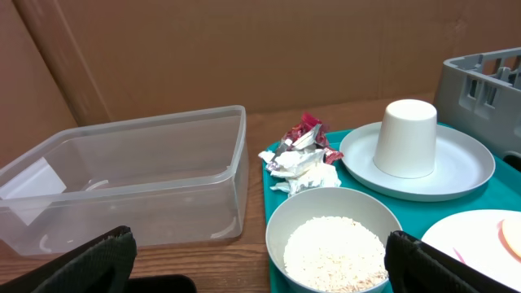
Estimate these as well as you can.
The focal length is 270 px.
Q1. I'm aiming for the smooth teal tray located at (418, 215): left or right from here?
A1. Easy: right.

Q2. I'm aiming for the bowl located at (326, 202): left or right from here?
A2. Easy: right.

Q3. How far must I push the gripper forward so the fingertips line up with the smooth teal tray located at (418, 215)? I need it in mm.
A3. 162 mm ahead.

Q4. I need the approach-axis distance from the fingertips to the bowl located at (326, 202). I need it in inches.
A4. Roughly 6.5 in.

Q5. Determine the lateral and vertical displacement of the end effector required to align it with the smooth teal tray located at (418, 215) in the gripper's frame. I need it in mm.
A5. Go 178 mm to the right and 127 mm down.

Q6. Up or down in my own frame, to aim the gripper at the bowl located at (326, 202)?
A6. In the end effector's frame, the vertical direction toward the bowl located at (326, 202) is down.

